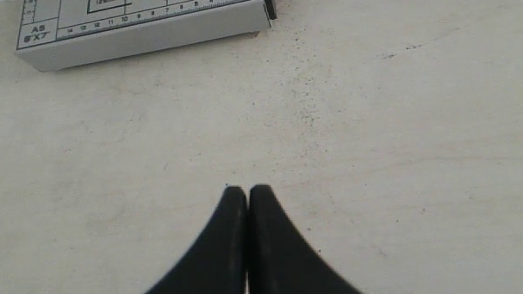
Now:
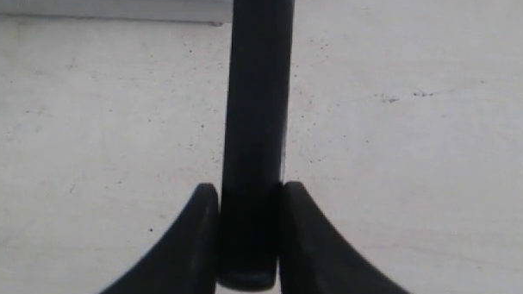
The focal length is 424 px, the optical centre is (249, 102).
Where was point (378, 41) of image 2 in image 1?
[371, 20]
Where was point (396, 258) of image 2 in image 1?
[424, 169]
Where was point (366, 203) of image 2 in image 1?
[389, 132]
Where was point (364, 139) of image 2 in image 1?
[376, 87]
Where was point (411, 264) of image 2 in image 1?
[438, 171]
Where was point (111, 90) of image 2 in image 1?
[186, 94]
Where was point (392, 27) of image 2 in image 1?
[378, 8]
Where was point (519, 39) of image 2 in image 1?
out of view
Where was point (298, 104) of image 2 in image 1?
[321, 74]
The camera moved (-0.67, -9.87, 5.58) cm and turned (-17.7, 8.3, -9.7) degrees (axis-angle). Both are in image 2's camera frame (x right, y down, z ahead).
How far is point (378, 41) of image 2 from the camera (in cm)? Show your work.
In image 1: (371, 20)
Lens distortion: small
Without the rotation = (371, 20) rotated by (17.7, -8.3, 9.7) degrees = (340, -104)
Shift in y = -104 - 41 = -145 px
Pixels from centre = -104 - 102 = -206 px
Depth = (focal length × move down - pixels from centre × move ahead) / shift = (424 × (-9.87) - (-206) × 5.58) / (-145) = (-4184.88 - (-1149.48)) / (-145) = -3035.4 / (-145) = 20.9 cm
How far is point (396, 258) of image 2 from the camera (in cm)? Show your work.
In image 1: (424, 169)
Lens distortion: small
Without the rotation = (424, 169) rotated by (17.7, -8.3, 9.7) degrees = (352, 59)
Shift in y = 59 - 258 = -199 px
Pixels from centre = 59 - 102 = -43 px
Depth = (focal length × move down - pixels from centre × move ahead) / shift = (424 × (-9.87) - (-43) × 5.58) / (-199) = (-4184.88 - (-239.94)) / (-199) = -3944.94 / (-199) = 19.8 cm
